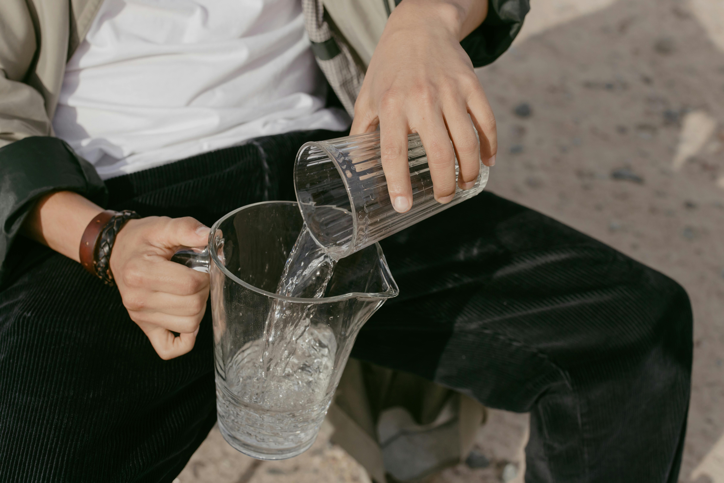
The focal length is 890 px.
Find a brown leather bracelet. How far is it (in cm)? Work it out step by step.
Position in the image: (93, 240)
Edge pixels: (84, 268), (103, 211)
Span in the image = √((103 − 84)² + (268 − 211)²) = 60 px
Real span ≈ 4.6 cm
Depth = focal length × real span ÷ span in the image = 890 × 4.6 ÷ 60 = 68.2 cm
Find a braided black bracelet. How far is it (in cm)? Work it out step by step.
Position in the image: (108, 244)
Edge pixels: (98, 277), (123, 210)
Span in the image = √((123 − 98)² + (277 − 210)²) = 72 px
Real span ≈ 5.5 cm
Depth = focal length × real span ÷ span in the image = 890 × 5.5 ÷ 72 = 68.0 cm
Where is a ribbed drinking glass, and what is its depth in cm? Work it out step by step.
Position in the image: (362, 192)
Edge pixels: (297, 195), (484, 187)
Span in the image = √((484 − 297)² + (195 − 187)²) = 187 px
Real span ≈ 13.2 cm
Depth = focal length × real span ÷ span in the image = 890 × 13.2 ÷ 187 = 62.8 cm
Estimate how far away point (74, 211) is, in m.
0.705
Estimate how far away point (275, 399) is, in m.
0.663
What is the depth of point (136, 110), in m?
0.774
